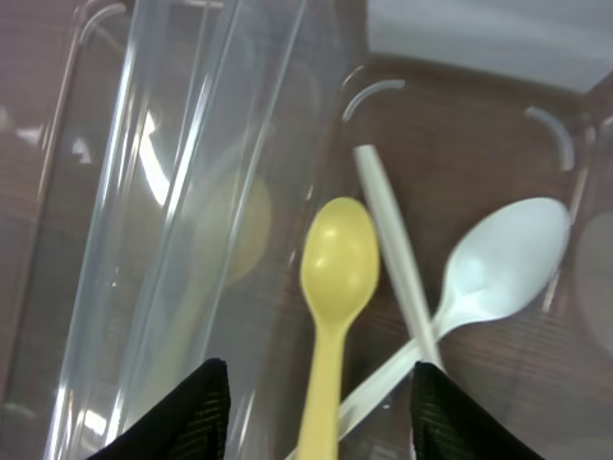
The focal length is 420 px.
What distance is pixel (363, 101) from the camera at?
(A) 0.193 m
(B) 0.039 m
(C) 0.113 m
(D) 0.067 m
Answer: (A) 0.193 m
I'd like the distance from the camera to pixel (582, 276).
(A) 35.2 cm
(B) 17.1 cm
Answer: (B) 17.1 cm
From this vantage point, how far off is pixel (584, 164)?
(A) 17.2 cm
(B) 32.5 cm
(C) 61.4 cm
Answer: (A) 17.2 cm
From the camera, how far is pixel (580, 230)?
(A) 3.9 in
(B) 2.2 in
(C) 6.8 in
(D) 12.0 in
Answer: (C) 6.8 in
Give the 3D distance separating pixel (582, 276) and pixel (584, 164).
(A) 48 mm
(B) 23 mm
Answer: (A) 48 mm
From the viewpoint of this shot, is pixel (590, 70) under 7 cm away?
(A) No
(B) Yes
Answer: (A) No
